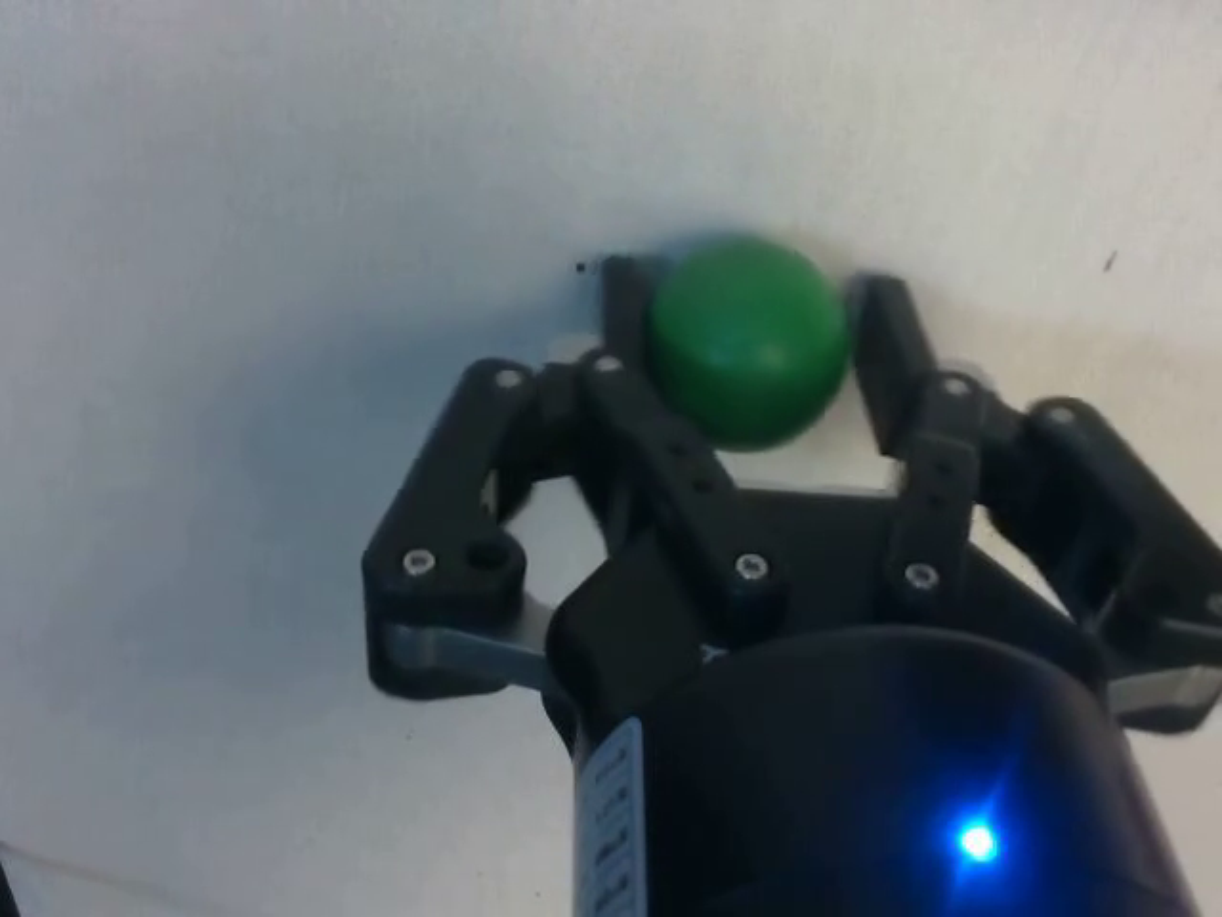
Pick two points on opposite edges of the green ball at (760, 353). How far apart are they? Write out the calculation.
Actual size ≈ 4.1 cm
Endpoints: (675, 269), (820, 413)
Size in the image = √((820 − 675)² + (413 − 269)²) = 204 px
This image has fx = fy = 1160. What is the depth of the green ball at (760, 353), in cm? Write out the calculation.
Distance = focal length × actual size / size in the image = 1160 × 4.1 / 204 = 23.3 cm
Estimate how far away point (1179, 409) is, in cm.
27.9
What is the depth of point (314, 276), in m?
0.258
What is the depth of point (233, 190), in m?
0.244
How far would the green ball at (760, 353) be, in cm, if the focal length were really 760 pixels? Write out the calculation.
Distance = focal length × actual size / size in the image = 760 × 4.1 / 204 = 15.3 cm
